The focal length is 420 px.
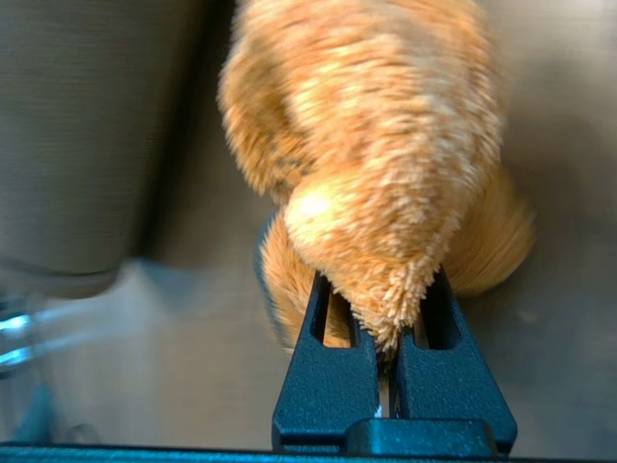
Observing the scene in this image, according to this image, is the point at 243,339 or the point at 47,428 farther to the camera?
the point at 47,428

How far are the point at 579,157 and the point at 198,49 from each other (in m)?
0.23

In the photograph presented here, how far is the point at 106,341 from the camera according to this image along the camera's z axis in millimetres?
570

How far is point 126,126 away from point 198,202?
7.8cm

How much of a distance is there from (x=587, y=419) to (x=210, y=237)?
250 millimetres

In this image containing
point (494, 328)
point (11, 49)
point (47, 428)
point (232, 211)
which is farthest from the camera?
point (47, 428)

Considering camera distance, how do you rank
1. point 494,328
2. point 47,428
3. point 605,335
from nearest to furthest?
1. point 605,335
2. point 494,328
3. point 47,428

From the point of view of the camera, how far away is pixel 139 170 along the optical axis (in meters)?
0.29

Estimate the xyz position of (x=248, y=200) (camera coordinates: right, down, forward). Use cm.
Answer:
(-3.8, -2.0, 26.8)

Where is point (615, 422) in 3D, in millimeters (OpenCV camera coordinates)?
(105, 65, 132)

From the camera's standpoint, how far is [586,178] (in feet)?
0.42

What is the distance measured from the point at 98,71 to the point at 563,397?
255mm

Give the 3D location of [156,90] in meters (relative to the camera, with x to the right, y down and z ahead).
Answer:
(-0.087, -0.081, 0.245)

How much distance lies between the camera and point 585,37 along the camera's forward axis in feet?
0.40

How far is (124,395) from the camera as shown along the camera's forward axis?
55.1 cm

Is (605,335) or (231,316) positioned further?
(231,316)

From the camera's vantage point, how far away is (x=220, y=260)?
1.001 ft

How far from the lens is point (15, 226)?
0.27 meters

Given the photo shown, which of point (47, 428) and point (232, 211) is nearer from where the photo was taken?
point (232, 211)

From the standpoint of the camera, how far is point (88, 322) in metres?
0.63

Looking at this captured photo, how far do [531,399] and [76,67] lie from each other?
0.827ft

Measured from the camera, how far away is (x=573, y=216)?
0.439ft
